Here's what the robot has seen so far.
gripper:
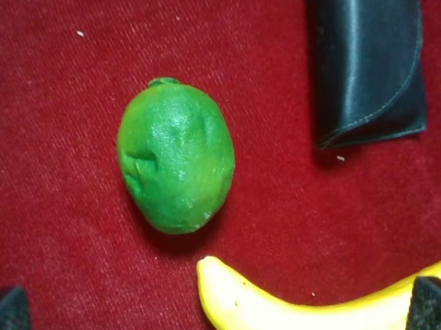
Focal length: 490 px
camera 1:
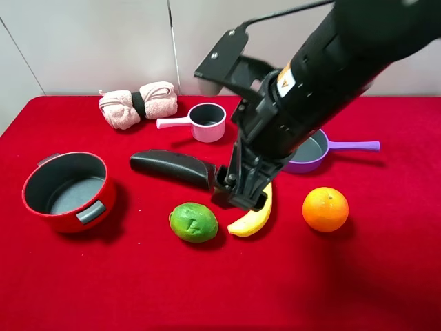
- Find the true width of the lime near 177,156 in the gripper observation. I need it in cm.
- 6.0 centimeters
